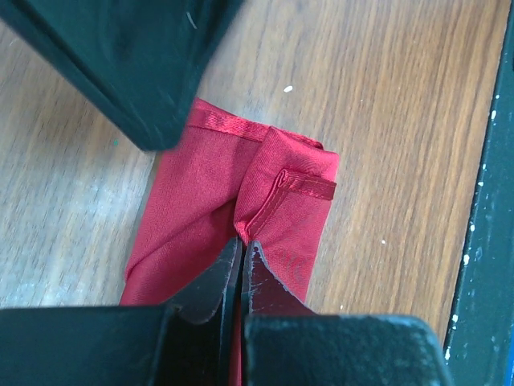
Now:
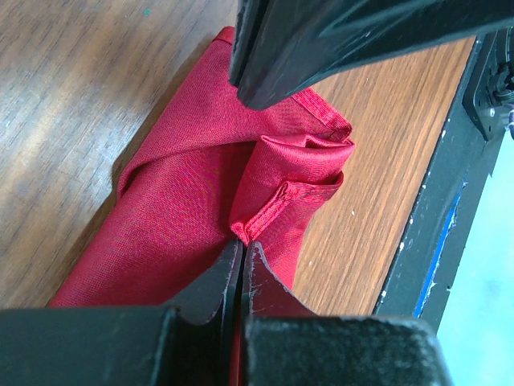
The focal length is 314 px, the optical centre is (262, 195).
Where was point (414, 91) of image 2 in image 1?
[433, 86]
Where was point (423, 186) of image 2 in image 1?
[480, 184]
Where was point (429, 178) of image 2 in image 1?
[485, 171]
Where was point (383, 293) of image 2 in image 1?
[454, 317]
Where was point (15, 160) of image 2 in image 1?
[46, 291]
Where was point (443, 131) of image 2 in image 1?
[493, 112]
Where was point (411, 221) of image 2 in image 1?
[472, 228]
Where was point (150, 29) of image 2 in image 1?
[122, 154]
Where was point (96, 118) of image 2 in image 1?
[97, 240]
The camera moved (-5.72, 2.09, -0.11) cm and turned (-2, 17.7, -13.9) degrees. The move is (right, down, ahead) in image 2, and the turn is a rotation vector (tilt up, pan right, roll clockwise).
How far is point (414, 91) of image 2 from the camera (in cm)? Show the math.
Same point in image 1: (433, 86)
Lens distortion: small
Without the rotation = (433, 86) rotated by (2, -17.7, 13.9) degrees = (343, 116)
Disparity in x = 343 - 414 = -71 px
Pixels from centre = 343 - 262 = 81 px
Depth = (focal length * move right - pixels from centre * move ahead) / disparity = (314 * (-5.72) - 81 * (-0.11)) / (-71) = (-1796.08 - (-8.91)) / (-71) = -1787.17 / (-71) = 25.2 cm
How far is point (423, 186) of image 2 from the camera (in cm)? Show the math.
Same point in image 1: (480, 184)
Lens distortion: small
Without the rotation = (480, 184) rotated by (2, -17.7, 13.9) degrees = (357, 210)
Disparity in x = 357 - 423 = -66 px
Pixels from centre = 357 - 262 = 95 px
Depth = (focal length * move right - pixels from centre * move ahead) / disparity = (314 * (-5.72) - 95 * (-0.11)) / (-66) = (-1796.08 - (-10.45)) / (-66) = -1785.63 / (-66) = 27.1 cm
